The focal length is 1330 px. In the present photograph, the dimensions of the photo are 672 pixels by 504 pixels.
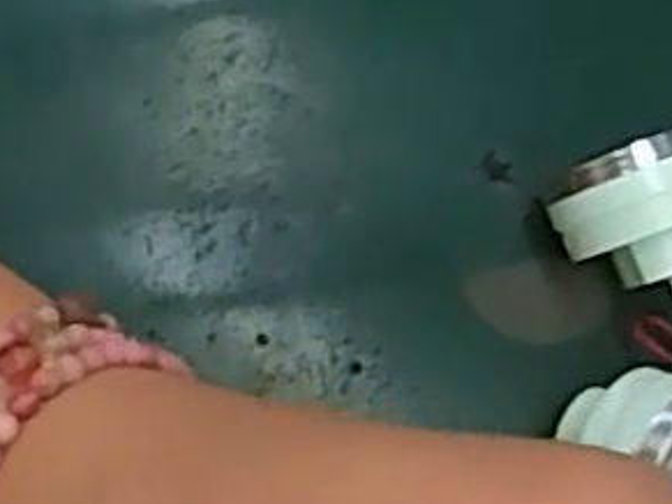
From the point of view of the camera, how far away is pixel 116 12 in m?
0.34

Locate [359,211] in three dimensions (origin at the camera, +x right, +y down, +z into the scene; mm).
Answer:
(5, -10, 327)

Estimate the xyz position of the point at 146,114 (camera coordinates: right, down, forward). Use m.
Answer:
(-0.047, -0.034, 0.329)

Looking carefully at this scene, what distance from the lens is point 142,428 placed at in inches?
7.36

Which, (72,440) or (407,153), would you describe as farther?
(407,153)

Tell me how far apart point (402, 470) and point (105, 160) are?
176 mm

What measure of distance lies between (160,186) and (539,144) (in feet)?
0.31

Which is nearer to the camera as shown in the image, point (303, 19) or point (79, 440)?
point (79, 440)

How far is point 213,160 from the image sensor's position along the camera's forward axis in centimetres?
32.7

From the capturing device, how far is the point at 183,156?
1.069 ft

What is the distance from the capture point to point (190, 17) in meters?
0.34

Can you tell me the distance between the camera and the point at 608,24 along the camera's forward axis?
13.65 inches

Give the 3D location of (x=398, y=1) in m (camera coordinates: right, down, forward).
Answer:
(0.016, -0.064, 0.345)

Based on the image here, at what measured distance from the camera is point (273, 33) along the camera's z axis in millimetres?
339

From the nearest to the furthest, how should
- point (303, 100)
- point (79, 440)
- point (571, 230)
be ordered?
point (79, 440)
point (571, 230)
point (303, 100)

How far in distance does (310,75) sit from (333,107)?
0.034ft

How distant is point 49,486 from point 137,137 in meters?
0.16

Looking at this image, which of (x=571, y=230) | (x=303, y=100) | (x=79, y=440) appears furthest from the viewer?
(x=303, y=100)

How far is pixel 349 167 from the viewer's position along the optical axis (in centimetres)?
33.0

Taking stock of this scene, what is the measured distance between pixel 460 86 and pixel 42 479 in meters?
0.19

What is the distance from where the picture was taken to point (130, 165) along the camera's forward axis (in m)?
0.33

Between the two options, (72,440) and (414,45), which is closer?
(72,440)

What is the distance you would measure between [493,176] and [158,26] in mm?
91
